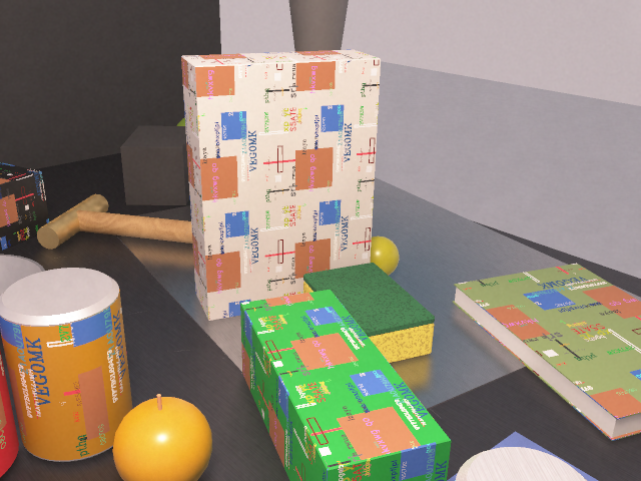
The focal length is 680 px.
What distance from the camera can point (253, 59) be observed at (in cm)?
55.8

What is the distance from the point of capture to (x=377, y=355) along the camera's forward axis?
450 mm

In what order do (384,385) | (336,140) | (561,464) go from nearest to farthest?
(561,464)
(384,385)
(336,140)

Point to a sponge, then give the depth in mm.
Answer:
(379, 309), 566 mm

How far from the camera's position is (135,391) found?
51.8 centimetres

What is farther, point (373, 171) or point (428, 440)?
point (373, 171)

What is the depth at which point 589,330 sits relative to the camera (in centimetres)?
57.3

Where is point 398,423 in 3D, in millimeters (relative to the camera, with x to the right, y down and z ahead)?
(44, 104, 386)

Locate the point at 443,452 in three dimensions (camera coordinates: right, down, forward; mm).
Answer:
(68, 117, 376)

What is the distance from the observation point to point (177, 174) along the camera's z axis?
868 mm

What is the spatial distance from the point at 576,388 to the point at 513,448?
0.865 feet

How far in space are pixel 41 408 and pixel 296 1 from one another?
621mm

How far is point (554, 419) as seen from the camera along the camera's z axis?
0.496 meters

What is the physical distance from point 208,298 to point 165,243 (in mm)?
191

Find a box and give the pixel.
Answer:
(277, 169)

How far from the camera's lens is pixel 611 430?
0.474m

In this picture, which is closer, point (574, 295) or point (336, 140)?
point (336, 140)

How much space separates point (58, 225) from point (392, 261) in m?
0.369

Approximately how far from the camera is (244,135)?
559 mm
